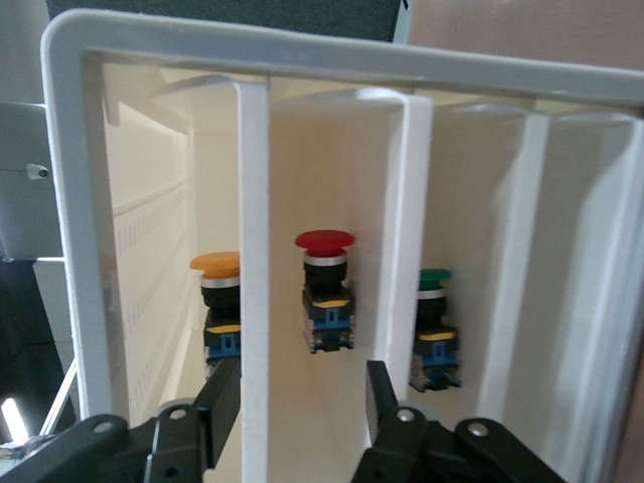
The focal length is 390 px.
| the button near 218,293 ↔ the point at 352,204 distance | 0.103 m. |
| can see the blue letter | Nope. |
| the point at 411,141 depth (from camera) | 0.163 m. |
